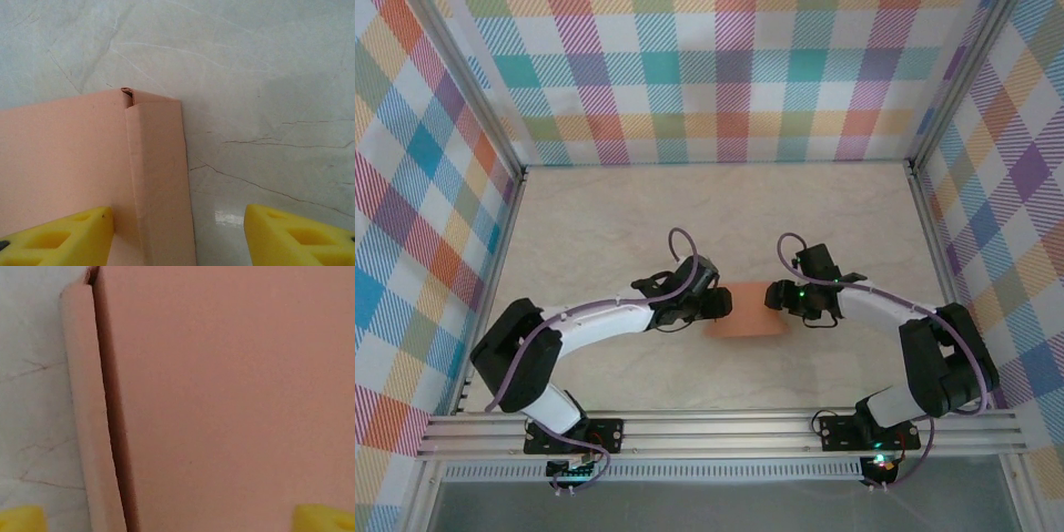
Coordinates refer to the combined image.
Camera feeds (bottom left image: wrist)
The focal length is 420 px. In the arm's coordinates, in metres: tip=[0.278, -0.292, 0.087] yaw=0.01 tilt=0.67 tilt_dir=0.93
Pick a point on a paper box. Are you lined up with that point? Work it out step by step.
Paper box: at (266, 421)
Spot straight below the gripper: (118, 494)
Error right in the image ≈ 0.049 m
Error up in the image ≈ 0.021 m
Image right, in the arm's axes = (cos(yaw), sin(yaw)) = (cos(0.01), sin(0.01)) = (1.000, 0.010)
Image up, in the arm's axes = (-sin(yaw), cos(yaw)) = (-0.010, 1.000)
Move = error right · image right + error up · image up = 0.049 · (1.000, 0.010) + 0.021 · (-0.010, 1.000) = (0.049, 0.021) m
Goal = tip + move = (0.278, -0.292) + (0.049, 0.021) = (0.327, -0.271) m
Distance to move = √(0.049² + 0.021²) = 0.053 m
Lined up (within 0.02 m)? 0.053 ≥ 0.02, so no
